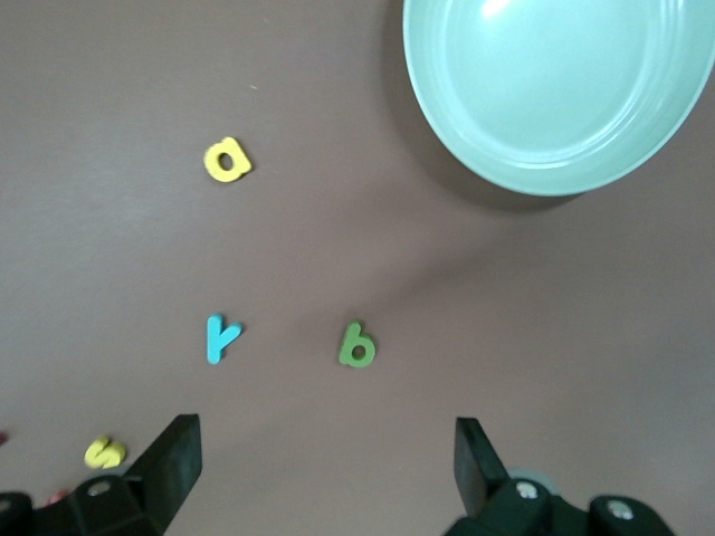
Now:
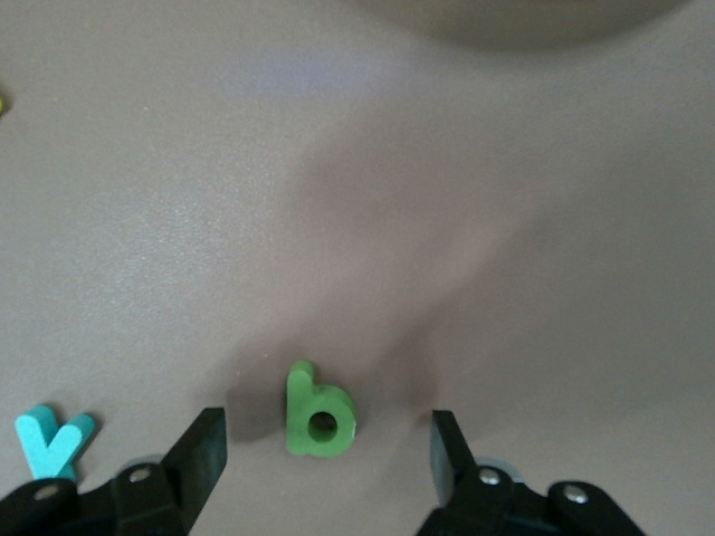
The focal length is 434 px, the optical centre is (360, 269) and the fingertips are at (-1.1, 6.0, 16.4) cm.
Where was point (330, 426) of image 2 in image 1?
[362, 353]
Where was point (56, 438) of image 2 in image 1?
[226, 331]
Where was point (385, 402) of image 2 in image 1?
[391, 346]
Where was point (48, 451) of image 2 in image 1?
[219, 337]
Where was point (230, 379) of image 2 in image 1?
[318, 319]
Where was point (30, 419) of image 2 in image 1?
[216, 319]
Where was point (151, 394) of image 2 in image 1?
[275, 319]
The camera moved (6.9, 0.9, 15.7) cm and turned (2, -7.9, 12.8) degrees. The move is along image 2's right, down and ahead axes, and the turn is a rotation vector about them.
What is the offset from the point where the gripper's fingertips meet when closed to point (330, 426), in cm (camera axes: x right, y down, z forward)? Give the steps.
Match in image 1: (362, 353)
Lens distortion: small
With the camera's turn undone = (362, 353) rotated by (-2, 7.9, -12.8) degrees = (443, 361)
Shift in x = 443 - 330 = 113 px
Pixels from centre = 443 - 360 = 83 px
Depth = (focal length * move right - pixels from centre * move ahead) / shift = (434 * 6.9 - 83 * 15.7) / 113 = (2994.6 - 1303.1) / 113 = 1691.5 / 113 = 15.0 cm
Right of the camera = (x - centre x) * depth / focal length = (330 - 360) * 15.0 / 434 = -1.0 cm
Down from the camera = (y - centre y) * depth / focal length = (426 - 269) * 15.0 / 434 = 5.4 cm
From the fingertips = (right, down, depth) - fingertips = (-1.0, 5.4, 15.0) - (-1.1, 6.0, 16.4) = (0.1, -0.6, -1.4) cm
If I closed now, would that point be between the fingertips? yes
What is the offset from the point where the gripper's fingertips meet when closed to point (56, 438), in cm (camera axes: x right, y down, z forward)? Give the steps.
Match in image 1: (226, 331)
Lens distortion: small
With the camera's turn undone = (226, 331) rotated by (-2, 7.9, -12.8) degrees = (306, 365)
Shift in x = 306 - 56 = 250 px
Pixels from centre = 306 - 360 = -54 px
Depth = (focal length * move right - pixels from centre * move ahead) / shift = (434 * 6.9 - (-54) * 15.7) / 250 = (2994.6 - (-847.8)) / 250 = 3842.4 / 250 = 15.4 cm
Right of the camera ~ -10.9 cm
Down from the camera ~ 6.1 cm
From the fingertips = (right, down, depth) - fingertips = (-10.9, 6.1, 15.4) - (-1.1, 6.0, 16.4) = (-9.8, 0.1, -1.0) cm
If I closed now, would that point be between the fingertips? no
